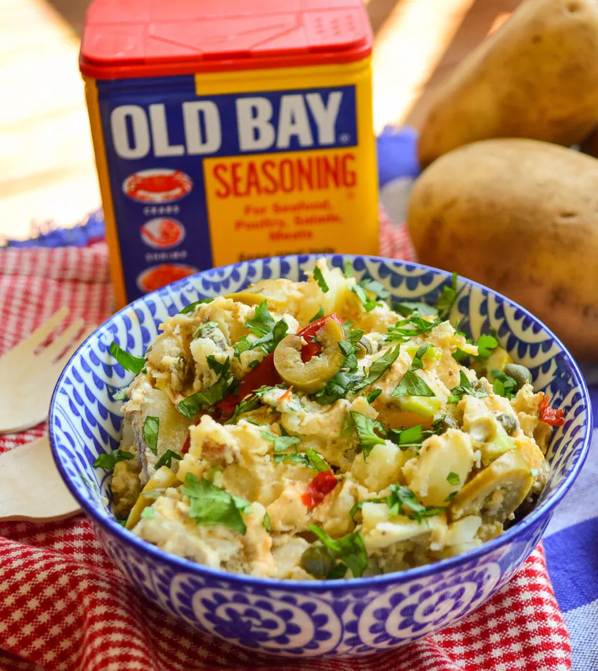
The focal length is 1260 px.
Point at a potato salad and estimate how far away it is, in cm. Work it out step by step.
Pixel: (325, 434)
Edges: (93, 464), (560, 421)
Apparent span = √((560 - 93)² + (464 - 421)²) = 469 px
True span ≈ 12.6 cm
Distance = focal length × true span / apparent span = 1260 × 12.6 / 469 = 33.9 cm
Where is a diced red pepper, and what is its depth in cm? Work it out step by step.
Pixel: (270, 370)
Edges: (217, 411), (338, 316)
Apparent span = √((338 - 217)² + (411 - 316)²) = 154 px
True span ≈ 4.3 cm
Distance = focal length × true span / apparent span = 1260 × 4.3 / 154 = 35.2 cm
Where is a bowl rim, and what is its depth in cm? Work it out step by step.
Pixel: (333, 583)
Edges: (59, 470), (582, 462)
Apparent span = √((582 - 59)² + (470 - 462)²) = 523 px
True span ≈ 12.7 cm
Distance = focal length × true span / apparent span = 1260 × 12.7 / 523 = 30.6 cm
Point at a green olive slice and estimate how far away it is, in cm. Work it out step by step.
Pixel: (494, 489)
Edges: (453, 519), (528, 464)
Apparent span = √((528 - 453)² + (519 - 464)²) = 93 px
True span ≈ 2.4 cm
Distance = focal length × true span / apparent span = 1260 × 2.4 / 93 = 32.5 cm
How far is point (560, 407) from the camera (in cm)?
36.8
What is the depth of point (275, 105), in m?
0.464
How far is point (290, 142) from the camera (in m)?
0.472
